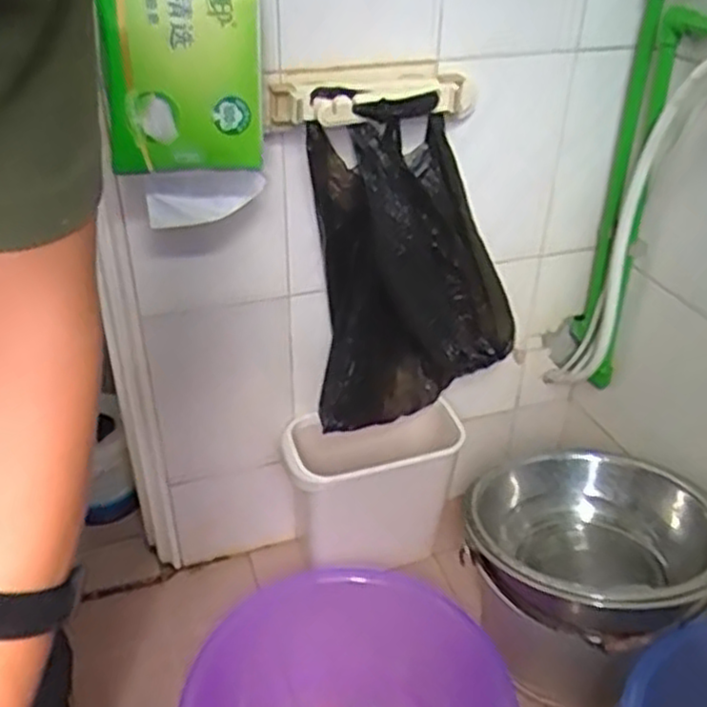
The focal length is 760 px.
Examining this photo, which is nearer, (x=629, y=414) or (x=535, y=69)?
(x=535, y=69)

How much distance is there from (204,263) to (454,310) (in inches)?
13.74

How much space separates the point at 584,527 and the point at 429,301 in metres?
0.402

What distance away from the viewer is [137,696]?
3.600 feet

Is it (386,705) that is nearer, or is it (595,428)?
(386,705)

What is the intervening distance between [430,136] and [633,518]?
23.54 inches

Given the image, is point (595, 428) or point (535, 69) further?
point (595, 428)

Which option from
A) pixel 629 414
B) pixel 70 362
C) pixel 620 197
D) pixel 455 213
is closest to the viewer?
pixel 70 362

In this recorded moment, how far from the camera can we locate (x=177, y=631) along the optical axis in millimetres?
1192

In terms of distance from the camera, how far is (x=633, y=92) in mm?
1002

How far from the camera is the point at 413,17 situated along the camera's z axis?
886 millimetres

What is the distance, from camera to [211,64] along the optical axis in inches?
29.14

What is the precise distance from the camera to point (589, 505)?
1107mm

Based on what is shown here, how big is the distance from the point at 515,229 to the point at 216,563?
2.427 ft

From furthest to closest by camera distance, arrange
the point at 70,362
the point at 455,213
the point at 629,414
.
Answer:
the point at 629,414 > the point at 455,213 > the point at 70,362

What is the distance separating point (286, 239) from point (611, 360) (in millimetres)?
549

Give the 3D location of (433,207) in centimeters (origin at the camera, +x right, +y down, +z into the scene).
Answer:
(9.8, -18.0, 93.4)

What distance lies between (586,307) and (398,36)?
540 millimetres

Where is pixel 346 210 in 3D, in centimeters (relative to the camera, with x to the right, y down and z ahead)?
(-0.9, -18.0, 94.9)

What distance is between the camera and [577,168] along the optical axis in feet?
3.528

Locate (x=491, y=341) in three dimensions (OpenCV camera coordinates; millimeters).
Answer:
(200, -17, 1100)

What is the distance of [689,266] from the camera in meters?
1.010

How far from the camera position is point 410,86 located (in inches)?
36.17
